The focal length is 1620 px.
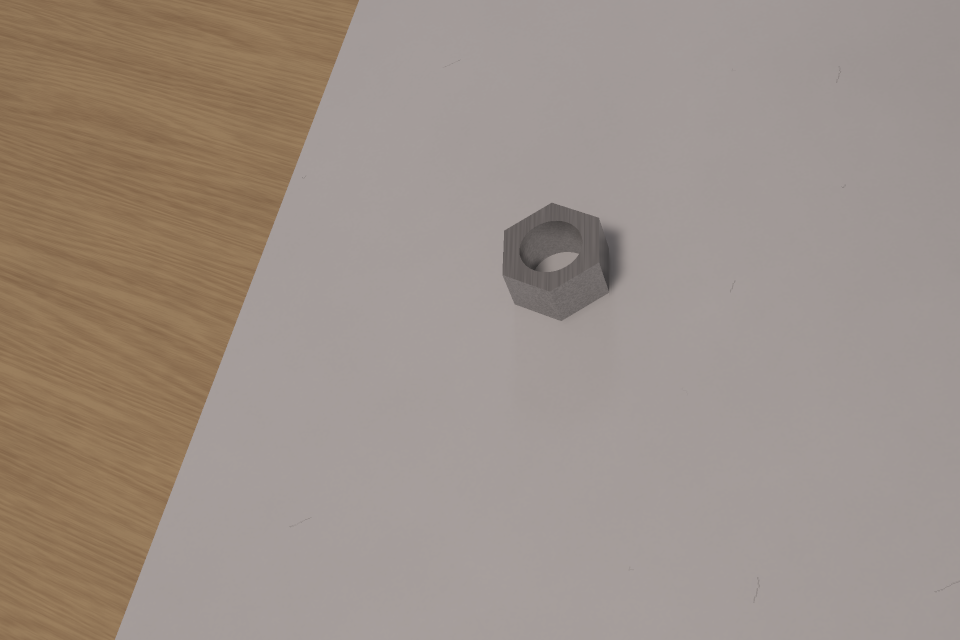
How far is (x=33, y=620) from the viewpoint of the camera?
2.124 ft

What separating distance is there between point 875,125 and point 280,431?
0.440 feet

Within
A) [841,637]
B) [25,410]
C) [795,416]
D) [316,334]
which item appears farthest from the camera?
[25,410]

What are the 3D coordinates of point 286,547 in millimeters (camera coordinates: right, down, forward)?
(-36, 43, 304)

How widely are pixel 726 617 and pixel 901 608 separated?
2.9cm

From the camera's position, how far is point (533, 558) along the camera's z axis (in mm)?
289

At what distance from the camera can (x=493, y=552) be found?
0.957 feet

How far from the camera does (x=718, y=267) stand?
0.315 m

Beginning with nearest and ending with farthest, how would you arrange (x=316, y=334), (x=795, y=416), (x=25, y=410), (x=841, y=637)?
(x=841, y=637), (x=795, y=416), (x=316, y=334), (x=25, y=410)

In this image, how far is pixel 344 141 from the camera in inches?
14.29

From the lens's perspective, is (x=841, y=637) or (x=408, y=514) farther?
(x=408, y=514)

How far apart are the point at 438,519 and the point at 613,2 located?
134 millimetres

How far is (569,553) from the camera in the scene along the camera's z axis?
0.288 metres

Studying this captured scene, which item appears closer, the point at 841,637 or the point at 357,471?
the point at 841,637

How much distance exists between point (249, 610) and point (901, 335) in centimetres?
13.0

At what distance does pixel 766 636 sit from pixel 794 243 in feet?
0.270

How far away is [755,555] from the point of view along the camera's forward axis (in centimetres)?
27.8

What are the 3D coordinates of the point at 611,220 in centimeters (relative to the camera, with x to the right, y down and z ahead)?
(2.7, -2.0, 32.9)

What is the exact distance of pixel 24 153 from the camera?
0.815 meters

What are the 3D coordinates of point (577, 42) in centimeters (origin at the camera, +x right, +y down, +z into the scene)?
(2.2, -6.2, 36.2)

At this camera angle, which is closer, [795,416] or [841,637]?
[841,637]

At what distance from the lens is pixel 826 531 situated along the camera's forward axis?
0.277 metres

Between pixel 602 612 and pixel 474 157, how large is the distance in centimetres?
11.3
